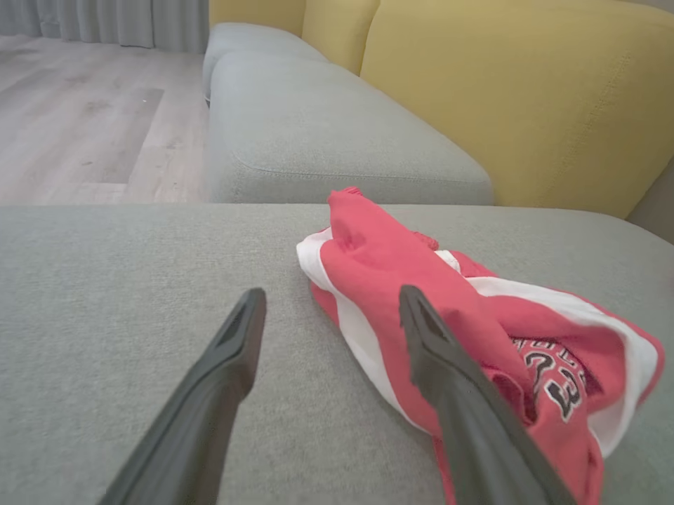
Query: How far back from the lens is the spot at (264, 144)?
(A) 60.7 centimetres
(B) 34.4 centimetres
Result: (A) 60.7 centimetres
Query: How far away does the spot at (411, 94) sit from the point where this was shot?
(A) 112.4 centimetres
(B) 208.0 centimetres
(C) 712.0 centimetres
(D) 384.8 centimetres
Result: (A) 112.4 centimetres
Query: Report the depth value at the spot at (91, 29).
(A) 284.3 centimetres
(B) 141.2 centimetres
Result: (A) 284.3 centimetres
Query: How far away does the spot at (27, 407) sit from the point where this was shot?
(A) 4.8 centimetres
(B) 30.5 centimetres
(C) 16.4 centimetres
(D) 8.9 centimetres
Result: (C) 16.4 centimetres
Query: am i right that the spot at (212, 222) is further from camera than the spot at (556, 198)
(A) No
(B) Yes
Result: (A) No
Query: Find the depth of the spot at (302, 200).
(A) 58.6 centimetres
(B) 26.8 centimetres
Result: (A) 58.6 centimetres
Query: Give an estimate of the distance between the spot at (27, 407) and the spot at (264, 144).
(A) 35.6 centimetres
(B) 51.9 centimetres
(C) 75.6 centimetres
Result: (B) 51.9 centimetres
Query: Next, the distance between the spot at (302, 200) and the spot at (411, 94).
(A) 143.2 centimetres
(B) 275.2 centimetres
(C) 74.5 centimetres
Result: (C) 74.5 centimetres
